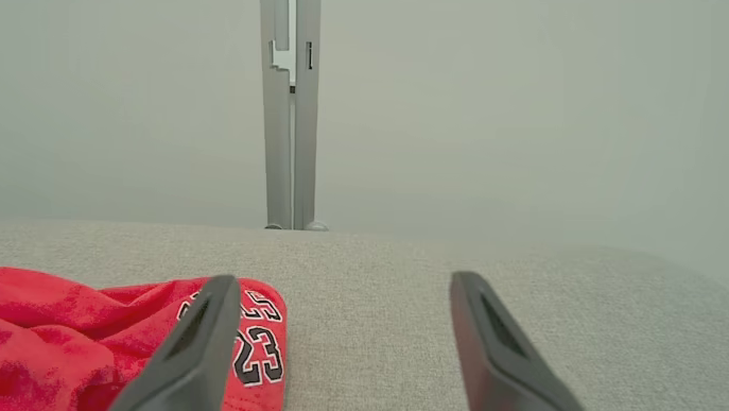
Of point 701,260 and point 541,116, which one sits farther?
point 701,260

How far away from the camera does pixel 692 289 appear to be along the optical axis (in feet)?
1.508

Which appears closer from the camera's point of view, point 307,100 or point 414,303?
point 414,303

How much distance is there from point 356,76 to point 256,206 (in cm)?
24.0

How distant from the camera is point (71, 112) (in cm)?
73.1

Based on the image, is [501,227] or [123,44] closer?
[123,44]

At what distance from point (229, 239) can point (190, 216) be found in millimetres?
363

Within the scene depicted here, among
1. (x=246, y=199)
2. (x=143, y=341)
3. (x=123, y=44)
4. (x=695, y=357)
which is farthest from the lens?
(x=246, y=199)

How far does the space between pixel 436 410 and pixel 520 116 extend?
551mm

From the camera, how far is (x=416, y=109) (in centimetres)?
74.6

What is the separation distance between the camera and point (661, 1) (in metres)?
0.695

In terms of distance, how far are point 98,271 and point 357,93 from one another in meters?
0.454

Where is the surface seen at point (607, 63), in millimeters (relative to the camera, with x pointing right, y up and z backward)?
(317, 185, -723)

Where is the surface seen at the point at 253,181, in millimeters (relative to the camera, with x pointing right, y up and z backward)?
(-165, 36, -774)

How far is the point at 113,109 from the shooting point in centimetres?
73.1

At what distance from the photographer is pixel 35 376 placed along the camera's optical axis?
0.692 ft

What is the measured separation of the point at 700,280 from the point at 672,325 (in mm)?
119

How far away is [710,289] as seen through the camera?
0.467 m

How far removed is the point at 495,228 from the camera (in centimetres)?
81.3

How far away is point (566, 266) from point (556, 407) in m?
0.427

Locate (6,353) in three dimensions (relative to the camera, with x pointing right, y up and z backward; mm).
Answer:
(-160, -66, -218)

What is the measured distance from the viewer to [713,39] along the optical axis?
27.98 inches

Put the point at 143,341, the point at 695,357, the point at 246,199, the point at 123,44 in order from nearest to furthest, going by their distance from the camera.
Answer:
the point at 143,341 < the point at 695,357 < the point at 123,44 < the point at 246,199
